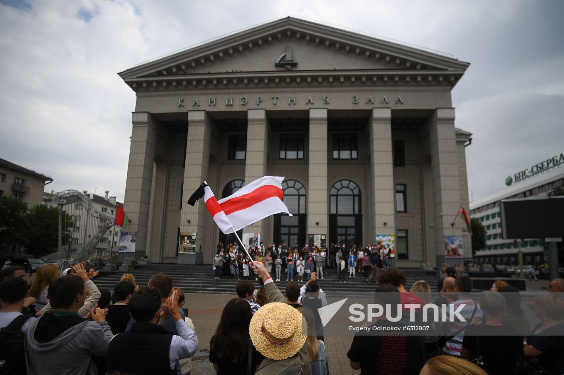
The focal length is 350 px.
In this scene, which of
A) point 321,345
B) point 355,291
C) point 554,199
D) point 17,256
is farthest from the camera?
point 17,256

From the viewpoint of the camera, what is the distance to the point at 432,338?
390 cm

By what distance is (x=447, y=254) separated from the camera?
24016 mm

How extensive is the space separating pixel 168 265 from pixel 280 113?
14.4 m

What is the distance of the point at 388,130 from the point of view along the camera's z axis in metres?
26.4

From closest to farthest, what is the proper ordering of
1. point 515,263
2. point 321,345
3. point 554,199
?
point 321,345, point 554,199, point 515,263

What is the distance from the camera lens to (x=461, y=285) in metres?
5.29

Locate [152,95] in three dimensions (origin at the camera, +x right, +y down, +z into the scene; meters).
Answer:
(-10.69, -7.58, 28.62)

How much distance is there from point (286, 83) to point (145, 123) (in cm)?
1191

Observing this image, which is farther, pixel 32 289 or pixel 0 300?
pixel 32 289

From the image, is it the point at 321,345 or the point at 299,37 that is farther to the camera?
the point at 299,37

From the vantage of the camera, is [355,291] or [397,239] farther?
[397,239]

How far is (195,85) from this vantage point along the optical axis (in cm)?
2812

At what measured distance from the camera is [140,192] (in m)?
27.2

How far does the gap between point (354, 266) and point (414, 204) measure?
11.3 meters

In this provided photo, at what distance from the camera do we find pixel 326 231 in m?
25.2

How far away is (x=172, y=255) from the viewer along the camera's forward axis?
30812 mm

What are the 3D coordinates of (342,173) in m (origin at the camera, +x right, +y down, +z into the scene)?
(5.41, -1.26, 30.97)

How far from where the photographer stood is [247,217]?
6.18m

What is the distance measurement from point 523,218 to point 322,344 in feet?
39.3

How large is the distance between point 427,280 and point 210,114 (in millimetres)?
20251

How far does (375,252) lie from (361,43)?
16.2 m

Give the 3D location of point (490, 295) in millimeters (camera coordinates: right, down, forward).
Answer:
(2379, 1229, 3949)
